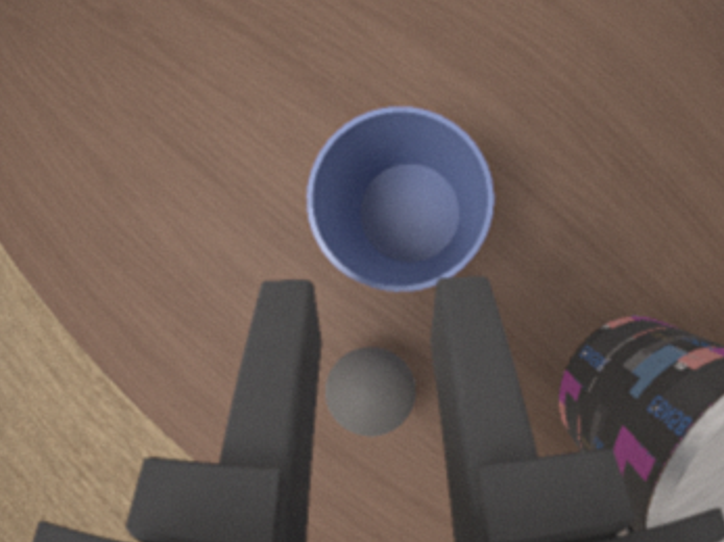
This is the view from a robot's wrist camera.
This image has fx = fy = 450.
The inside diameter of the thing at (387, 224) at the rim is 0.052m.
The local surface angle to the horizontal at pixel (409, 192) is 0°.
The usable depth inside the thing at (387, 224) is 0.070m.
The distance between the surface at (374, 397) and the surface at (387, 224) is 0.076m.
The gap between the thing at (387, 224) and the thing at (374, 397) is 0.035m.
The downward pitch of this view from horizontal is 81°.
